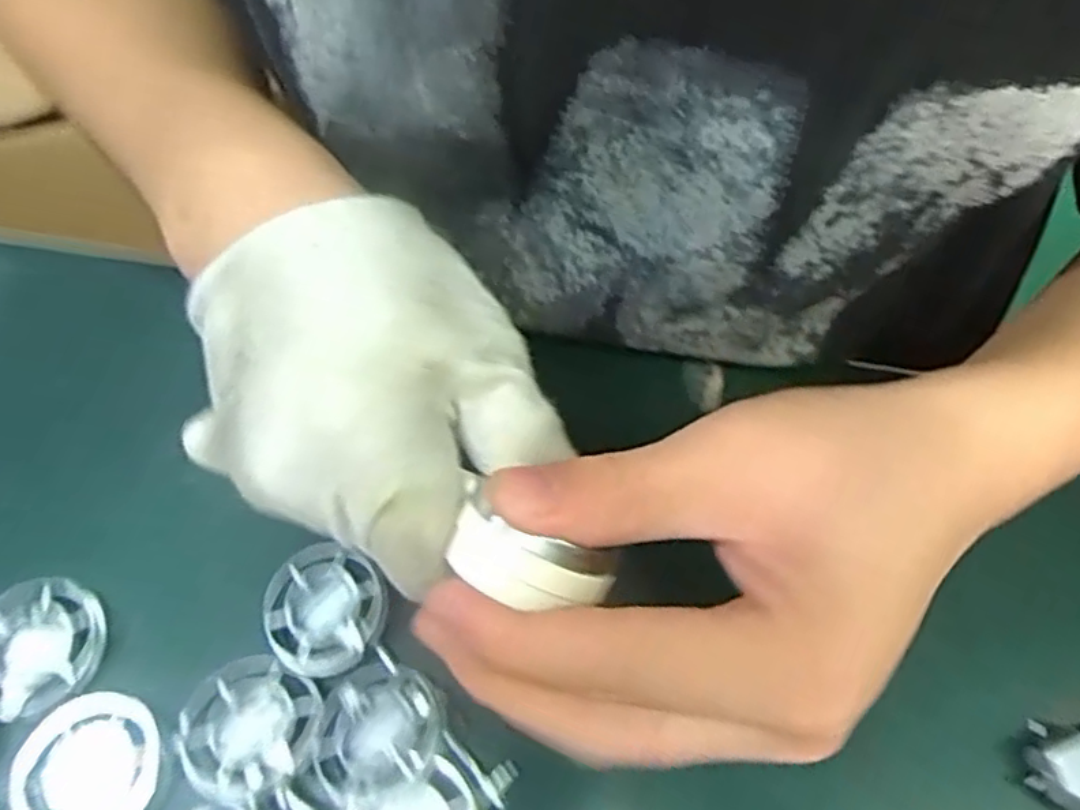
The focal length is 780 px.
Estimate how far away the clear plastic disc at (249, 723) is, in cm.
23.6
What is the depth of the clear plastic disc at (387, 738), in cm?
23.5
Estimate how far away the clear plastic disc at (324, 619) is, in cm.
25.6
